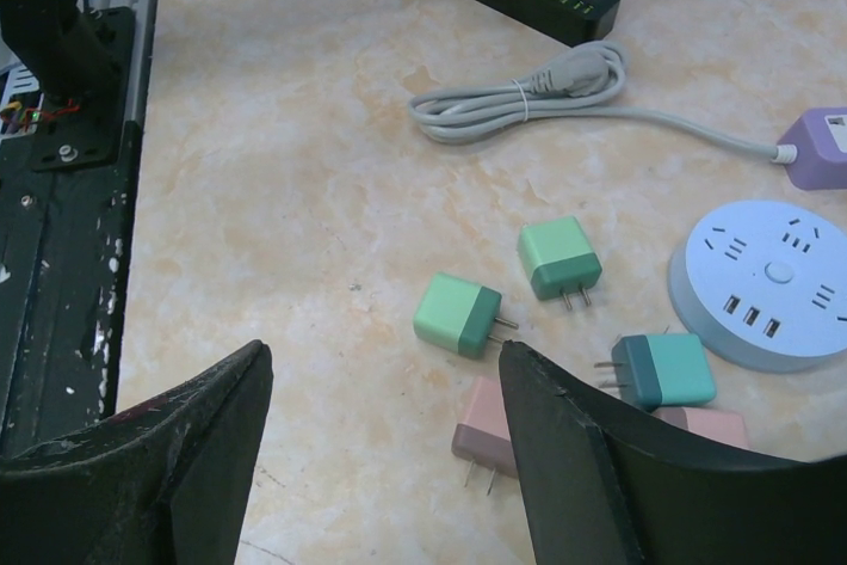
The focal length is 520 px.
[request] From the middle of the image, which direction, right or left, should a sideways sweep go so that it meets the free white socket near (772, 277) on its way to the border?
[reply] right
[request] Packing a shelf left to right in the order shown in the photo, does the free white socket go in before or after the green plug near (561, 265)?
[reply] after
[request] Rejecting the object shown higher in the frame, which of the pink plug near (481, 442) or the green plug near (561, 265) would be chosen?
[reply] the pink plug
